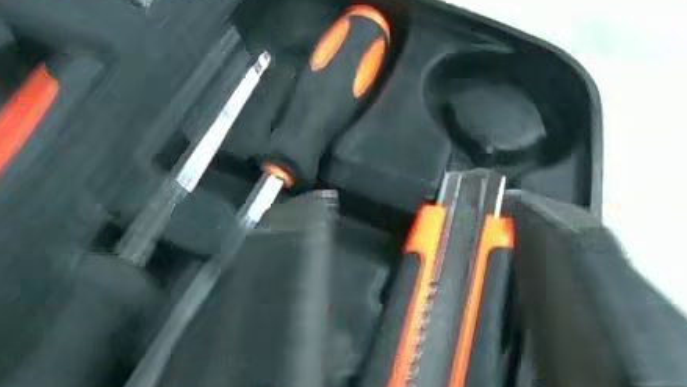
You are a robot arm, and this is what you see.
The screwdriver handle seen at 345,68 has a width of 0.021 metres.
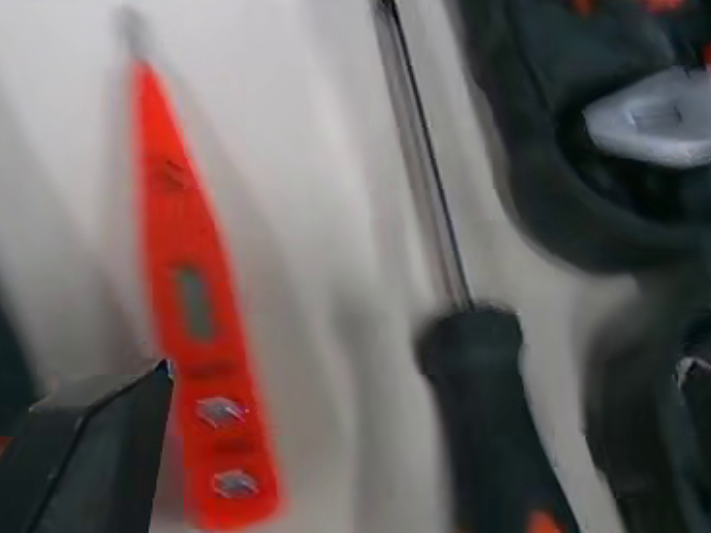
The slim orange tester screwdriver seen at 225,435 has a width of 0.016 metres.
